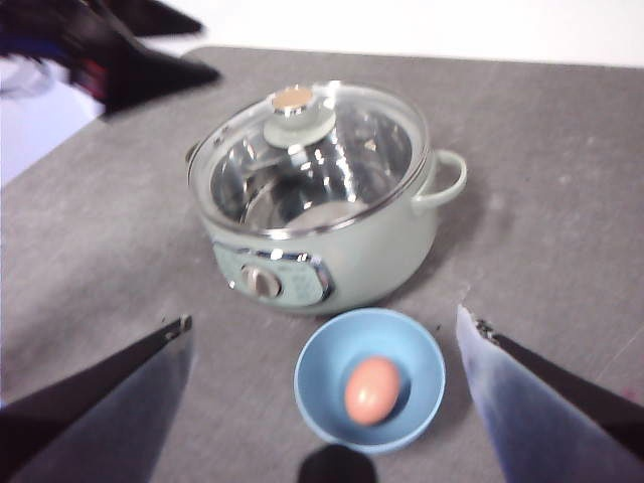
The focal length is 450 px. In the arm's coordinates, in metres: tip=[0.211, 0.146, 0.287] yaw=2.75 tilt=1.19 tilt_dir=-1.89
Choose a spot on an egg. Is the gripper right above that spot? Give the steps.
Egg: pixel (371, 390)
Where the gripper would land: below the image
Error right in the image ≈ -0.001 m
Error up in the image ≈ 0.104 m
Image right, in the arm's axes = (cos(yaw), sin(yaw)) = (cos(2.75), sin(2.75)) = (-0.924, 0.382)
Image up, in the arm's axes = (-sin(yaw), cos(yaw)) = (-0.382, -0.924)
Move = error right × image right + error up × image up = -0.001 × (-0.924, 0.382) + 0.104 × (-0.382, -0.924) = (-0.039, -0.096) m
Goal = tip + move = (0.211, 0.146) + (-0.039, -0.096) = (0.172, 0.050) m
Distance to move = √((-0.039)² + (-0.096)²) = 0.104 m
Lined up (within 0.02 m)? 0.104 ≥ 0.02, so no
